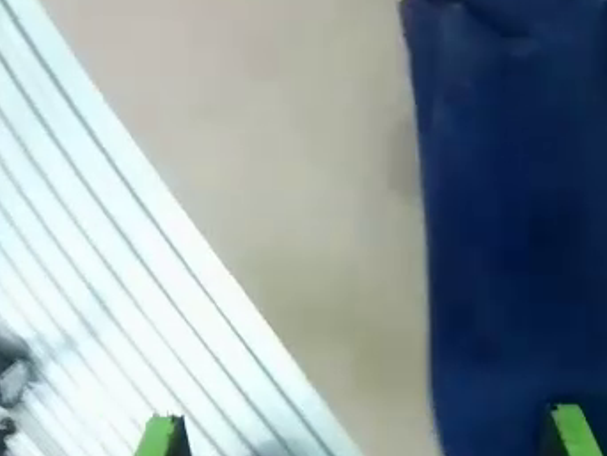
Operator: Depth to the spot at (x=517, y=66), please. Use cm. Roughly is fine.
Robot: ~14 centimetres
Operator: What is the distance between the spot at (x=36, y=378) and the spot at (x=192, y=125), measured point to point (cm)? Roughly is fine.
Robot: ~41 centimetres
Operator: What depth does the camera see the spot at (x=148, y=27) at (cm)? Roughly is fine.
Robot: ~20 centimetres
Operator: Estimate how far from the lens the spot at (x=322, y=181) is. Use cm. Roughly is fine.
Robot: ~20 centimetres
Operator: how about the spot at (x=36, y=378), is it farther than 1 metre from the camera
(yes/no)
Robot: no
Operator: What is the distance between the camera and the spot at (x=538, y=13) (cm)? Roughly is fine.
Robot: ~14 centimetres
